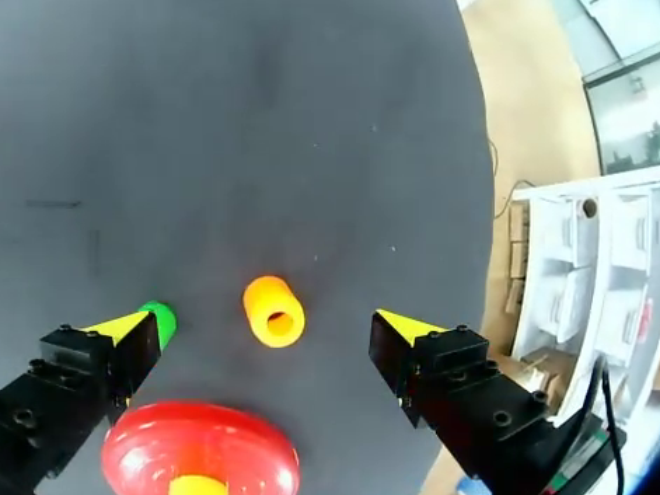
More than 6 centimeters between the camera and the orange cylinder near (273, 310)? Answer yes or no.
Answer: yes
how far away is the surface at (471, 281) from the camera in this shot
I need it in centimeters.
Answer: 24.3 centimeters
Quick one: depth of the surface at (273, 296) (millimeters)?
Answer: 152 millimeters
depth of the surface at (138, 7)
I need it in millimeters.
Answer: 141 millimeters
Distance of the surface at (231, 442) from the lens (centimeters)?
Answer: 17.3 centimeters
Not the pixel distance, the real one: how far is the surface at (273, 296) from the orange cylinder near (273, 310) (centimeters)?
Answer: 1.1 centimeters
